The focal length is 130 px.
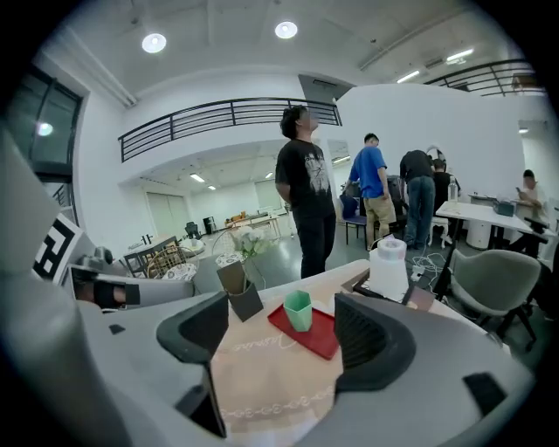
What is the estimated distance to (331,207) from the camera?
0.955 m

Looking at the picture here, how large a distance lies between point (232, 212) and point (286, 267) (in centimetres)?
410.8

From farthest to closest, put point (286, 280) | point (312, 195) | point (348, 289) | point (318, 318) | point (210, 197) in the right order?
point (210, 197) → point (286, 280) → point (312, 195) → point (348, 289) → point (318, 318)

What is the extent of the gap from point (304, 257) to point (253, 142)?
2780 mm

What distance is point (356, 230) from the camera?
2397 millimetres

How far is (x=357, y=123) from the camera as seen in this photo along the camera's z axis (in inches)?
98.56

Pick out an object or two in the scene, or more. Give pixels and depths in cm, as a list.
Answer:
- green faceted plastic cup (299, 312): 24.5 cm
- flat red tray (320, 340): 23.8 cm

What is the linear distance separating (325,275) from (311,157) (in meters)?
0.785

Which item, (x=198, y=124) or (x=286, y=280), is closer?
(x=286, y=280)

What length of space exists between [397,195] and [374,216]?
82.4 centimetres

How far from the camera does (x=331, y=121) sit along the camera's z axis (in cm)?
314.6

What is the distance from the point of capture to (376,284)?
0.282 metres

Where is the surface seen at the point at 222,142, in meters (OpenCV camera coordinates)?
(-1.212, -1.790, 2.389)

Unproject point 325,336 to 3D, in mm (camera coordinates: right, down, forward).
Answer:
(106, 253, 244)

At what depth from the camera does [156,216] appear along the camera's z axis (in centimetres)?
323.4

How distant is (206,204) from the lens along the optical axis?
4961mm

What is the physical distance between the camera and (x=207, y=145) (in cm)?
230.9

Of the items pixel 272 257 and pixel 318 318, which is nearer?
pixel 318 318
